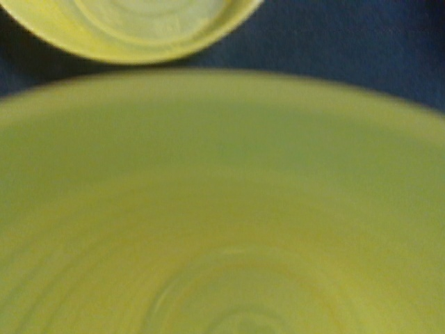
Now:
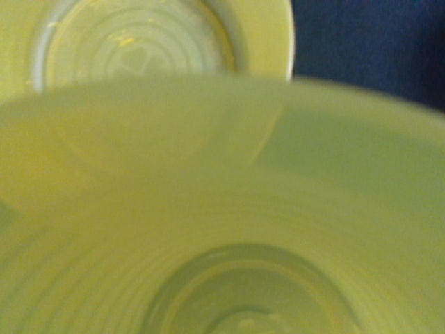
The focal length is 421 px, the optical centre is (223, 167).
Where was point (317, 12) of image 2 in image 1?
out of view
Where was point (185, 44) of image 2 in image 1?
out of view
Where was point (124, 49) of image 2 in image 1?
out of view
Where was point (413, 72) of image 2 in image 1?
out of view
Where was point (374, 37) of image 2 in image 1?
out of view
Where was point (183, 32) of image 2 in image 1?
out of view
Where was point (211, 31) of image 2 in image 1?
out of view
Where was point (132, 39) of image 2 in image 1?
out of view
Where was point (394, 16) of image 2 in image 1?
out of view
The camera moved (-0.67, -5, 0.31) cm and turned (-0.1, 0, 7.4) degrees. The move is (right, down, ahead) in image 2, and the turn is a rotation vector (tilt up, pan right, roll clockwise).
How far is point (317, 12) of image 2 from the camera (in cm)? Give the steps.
Match in image 1: out of view, so can't triangulate
Depth ~ 19.0 cm
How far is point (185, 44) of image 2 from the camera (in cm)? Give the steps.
Match in image 1: out of view, so can't triangulate
Depth ~ 18.7 cm
